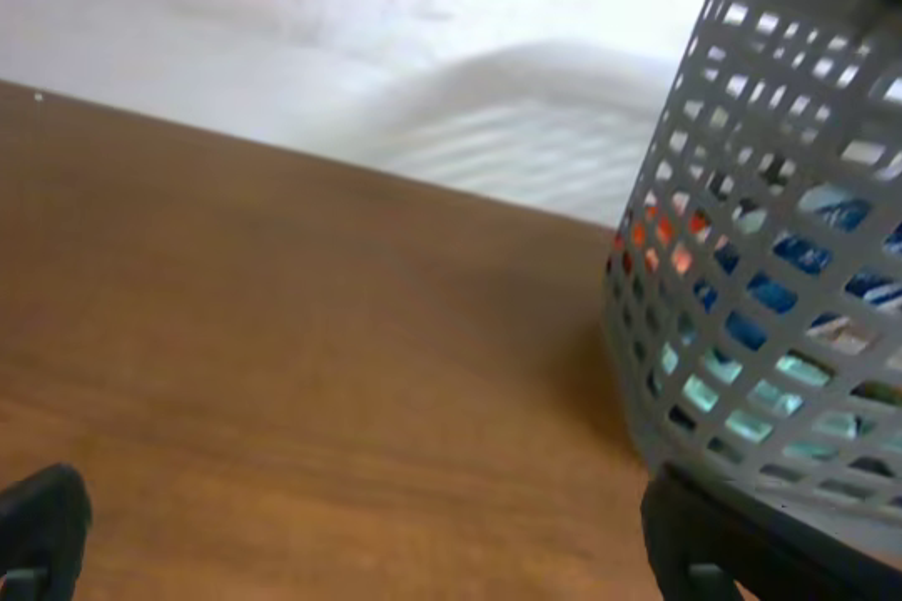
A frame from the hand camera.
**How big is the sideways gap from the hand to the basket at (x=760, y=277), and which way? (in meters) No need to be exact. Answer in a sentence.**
The lateral shift required before the jaws line up with the basket at (x=760, y=277) is 0.17 m to the right.

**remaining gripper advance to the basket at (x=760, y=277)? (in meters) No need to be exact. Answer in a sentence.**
Along where the gripper points, the separation between its tips and the basket at (x=760, y=277) is 0.16 m.

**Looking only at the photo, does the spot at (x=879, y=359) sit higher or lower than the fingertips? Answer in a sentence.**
In the photo, the spot at (x=879, y=359) appears higher than the fingertips.

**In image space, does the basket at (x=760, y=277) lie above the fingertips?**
Yes.

